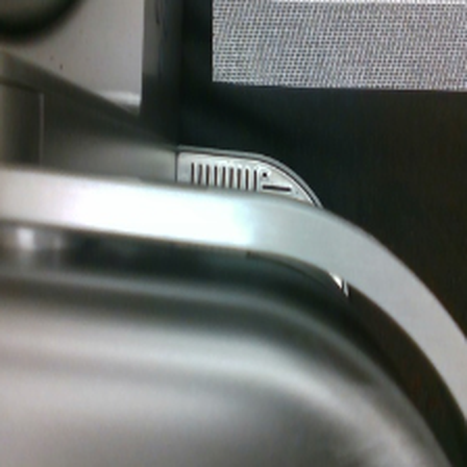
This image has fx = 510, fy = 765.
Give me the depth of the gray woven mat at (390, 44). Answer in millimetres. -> approximately 382 mm
